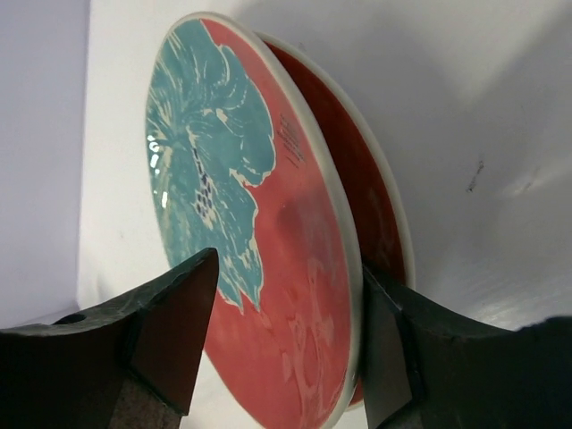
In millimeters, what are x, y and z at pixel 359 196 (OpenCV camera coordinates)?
(24, -6, 127)

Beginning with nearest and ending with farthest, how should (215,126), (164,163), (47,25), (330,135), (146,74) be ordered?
(330,135), (215,126), (164,163), (146,74), (47,25)

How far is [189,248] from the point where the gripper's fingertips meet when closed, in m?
0.119

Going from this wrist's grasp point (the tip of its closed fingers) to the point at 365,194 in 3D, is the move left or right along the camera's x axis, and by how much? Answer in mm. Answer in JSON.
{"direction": "right", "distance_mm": 32}

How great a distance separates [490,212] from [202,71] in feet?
0.443

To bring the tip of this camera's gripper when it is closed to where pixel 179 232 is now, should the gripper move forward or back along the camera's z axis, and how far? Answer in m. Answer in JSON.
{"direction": "forward", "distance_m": 0.104}

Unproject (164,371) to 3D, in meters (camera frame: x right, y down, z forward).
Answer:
(-0.034, 0.041, 0.090)

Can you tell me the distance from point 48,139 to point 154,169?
0.311 meters

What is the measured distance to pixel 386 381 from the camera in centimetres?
8.6

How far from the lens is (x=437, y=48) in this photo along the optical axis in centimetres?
12.5

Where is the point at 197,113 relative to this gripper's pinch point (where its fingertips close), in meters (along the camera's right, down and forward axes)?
(-0.045, -0.071, 0.037)

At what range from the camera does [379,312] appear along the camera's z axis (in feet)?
0.304

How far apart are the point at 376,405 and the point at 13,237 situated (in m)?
0.686

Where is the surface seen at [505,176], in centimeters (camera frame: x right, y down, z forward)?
(7.3, -1.2, 12.0)

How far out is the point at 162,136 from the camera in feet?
0.750

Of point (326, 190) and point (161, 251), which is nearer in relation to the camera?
point (326, 190)

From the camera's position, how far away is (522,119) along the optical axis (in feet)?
0.368

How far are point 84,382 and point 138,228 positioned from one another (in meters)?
0.383

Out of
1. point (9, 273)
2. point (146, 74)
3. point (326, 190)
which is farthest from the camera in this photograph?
point (9, 273)

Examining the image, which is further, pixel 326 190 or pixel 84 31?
pixel 84 31

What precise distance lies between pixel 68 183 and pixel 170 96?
445mm

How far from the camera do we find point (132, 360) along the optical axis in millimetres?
73

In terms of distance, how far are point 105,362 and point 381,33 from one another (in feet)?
0.468

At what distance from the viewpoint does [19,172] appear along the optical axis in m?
0.473

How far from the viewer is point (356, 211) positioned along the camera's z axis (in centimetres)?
12.9

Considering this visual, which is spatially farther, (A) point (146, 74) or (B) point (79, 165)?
(B) point (79, 165)

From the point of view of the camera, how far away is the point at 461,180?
13.1 cm
